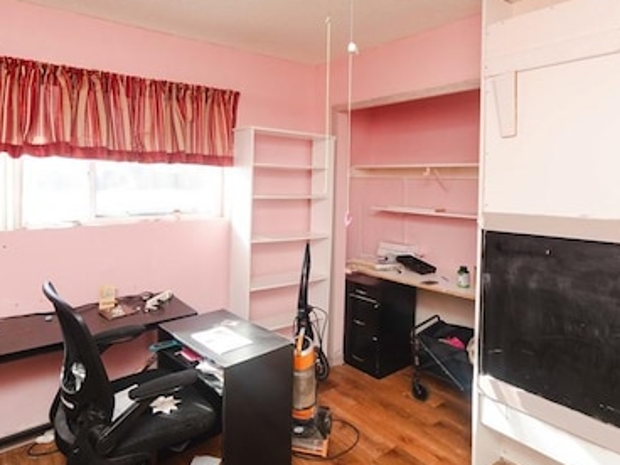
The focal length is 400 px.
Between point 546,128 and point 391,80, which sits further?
point 391,80

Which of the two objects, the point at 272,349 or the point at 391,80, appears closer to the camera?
the point at 272,349

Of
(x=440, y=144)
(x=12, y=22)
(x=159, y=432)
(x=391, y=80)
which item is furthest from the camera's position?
(x=440, y=144)

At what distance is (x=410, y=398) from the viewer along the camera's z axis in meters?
3.16

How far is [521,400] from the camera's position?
7.05 ft

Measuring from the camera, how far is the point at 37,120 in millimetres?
2233

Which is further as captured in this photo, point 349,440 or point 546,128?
point 349,440

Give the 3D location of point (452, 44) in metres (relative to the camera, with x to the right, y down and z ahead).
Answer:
(0.92, -1.24, 2.55)

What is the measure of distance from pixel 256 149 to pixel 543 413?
245 centimetres

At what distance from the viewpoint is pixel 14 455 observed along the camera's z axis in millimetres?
2358

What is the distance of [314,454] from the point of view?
8.04 feet

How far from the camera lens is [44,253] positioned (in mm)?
2381

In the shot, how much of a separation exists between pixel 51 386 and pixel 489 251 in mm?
2681

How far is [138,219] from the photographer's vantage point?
2.75 metres

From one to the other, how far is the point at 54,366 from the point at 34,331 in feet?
1.46

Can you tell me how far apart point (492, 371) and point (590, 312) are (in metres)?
0.58

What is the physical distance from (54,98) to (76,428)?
1807 millimetres

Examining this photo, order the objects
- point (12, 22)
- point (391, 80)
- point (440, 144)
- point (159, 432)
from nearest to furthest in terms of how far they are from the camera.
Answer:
1. point (159, 432)
2. point (12, 22)
3. point (391, 80)
4. point (440, 144)

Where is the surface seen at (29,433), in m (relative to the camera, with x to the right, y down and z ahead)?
(-1.68, 1.17, 2.47)

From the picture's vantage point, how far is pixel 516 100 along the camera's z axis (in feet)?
6.61

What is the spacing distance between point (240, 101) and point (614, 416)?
113 inches

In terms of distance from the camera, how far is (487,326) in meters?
2.24

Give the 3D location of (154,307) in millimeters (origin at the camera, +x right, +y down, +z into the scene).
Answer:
(-990, 449, 2556)
